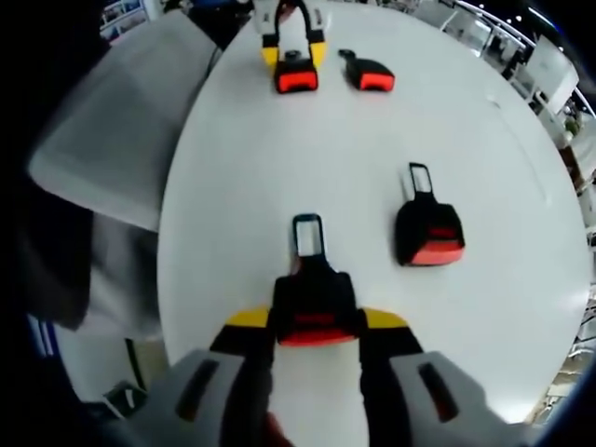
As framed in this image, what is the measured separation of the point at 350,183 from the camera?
0.513 feet

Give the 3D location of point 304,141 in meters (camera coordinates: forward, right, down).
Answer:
(0.172, -0.001, -0.079)

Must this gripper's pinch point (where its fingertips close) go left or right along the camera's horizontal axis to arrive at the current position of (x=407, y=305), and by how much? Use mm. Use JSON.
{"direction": "right", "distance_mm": 72}

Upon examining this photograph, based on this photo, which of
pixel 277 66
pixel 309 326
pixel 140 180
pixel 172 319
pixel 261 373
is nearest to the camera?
pixel 261 373

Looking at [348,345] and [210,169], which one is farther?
[210,169]

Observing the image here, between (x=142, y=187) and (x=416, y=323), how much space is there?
0.283 meters

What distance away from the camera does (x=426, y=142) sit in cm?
17.0

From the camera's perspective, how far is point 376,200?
151 millimetres

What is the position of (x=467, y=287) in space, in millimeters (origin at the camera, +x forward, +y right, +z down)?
(123, 144, 55)

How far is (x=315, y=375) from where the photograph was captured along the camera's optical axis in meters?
0.112

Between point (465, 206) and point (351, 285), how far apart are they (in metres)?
0.143

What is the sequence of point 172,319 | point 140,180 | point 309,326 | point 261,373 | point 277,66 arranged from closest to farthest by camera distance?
point 261,373 → point 309,326 → point 172,319 → point 140,180 → point 277,66

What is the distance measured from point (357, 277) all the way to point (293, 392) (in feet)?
0.336

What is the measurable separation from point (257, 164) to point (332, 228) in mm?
88

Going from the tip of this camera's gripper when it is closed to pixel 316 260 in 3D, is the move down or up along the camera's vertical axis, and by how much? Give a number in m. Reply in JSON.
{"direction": "up", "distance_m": 0.039}

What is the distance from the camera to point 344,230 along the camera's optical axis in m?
0.145

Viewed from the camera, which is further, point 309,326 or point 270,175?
point 270,175

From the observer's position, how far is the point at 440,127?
17.9cm

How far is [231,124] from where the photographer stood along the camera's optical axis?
0.187 metres

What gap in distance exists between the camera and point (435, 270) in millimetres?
130

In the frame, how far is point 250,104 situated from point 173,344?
26.6 centimetres

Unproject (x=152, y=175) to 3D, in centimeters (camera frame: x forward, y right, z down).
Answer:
(16.9, -17.5, -5.7)

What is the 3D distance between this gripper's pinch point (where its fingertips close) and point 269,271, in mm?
43

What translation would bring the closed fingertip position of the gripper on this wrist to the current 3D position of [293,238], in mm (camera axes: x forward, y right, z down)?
(17, -12, -52)

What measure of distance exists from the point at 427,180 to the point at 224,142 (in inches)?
8.02

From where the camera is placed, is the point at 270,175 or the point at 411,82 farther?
the point at 411,82

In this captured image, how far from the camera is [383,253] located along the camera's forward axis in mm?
138
